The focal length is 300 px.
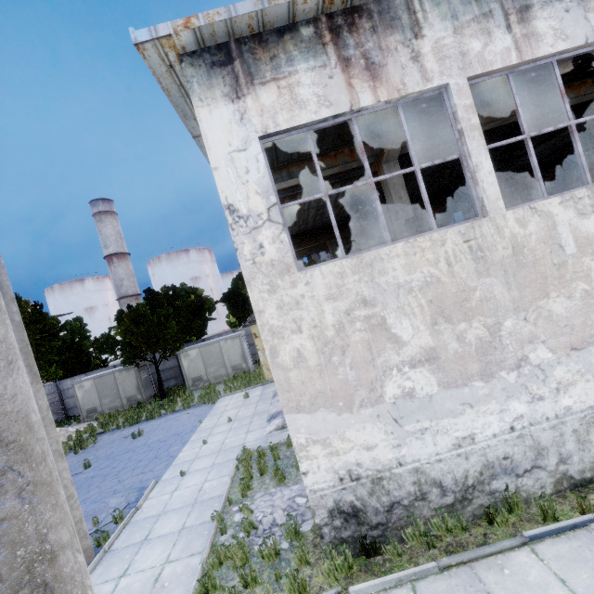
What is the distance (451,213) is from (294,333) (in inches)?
933

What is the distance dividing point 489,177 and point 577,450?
5392mm

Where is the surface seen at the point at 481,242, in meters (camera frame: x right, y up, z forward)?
(3.47, 1.02, 5.59)

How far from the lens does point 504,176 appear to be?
24.2 meters

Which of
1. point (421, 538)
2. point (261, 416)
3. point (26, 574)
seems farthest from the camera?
point (261, 416)

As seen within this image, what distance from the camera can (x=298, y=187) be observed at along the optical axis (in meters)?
14.5

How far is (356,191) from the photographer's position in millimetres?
17875

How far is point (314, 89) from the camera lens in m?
5.56

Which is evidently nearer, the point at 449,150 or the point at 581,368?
the point at 581,368

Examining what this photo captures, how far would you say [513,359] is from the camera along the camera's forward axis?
5.58 metres

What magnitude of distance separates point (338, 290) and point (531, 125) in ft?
57.7

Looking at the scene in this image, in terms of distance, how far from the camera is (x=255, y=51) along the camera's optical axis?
18.2 ft

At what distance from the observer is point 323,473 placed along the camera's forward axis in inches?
217

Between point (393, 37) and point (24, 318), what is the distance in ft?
71.7

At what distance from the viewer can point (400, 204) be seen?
849cm

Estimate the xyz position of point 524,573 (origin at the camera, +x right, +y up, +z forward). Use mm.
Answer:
(3425, -4151, 4465)

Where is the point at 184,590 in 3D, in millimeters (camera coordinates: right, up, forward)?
(-2234, -5818, 5883)

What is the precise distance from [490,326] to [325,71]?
18.7ft

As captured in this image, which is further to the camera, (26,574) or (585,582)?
(585,582)

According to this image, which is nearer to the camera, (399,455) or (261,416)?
(399,455)

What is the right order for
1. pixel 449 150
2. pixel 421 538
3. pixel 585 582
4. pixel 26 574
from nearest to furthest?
pixel 26 574, pixel 585 582, pixel 421 538, pixel 449 150

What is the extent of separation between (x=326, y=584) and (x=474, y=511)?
300cm

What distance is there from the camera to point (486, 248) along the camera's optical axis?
559 cm
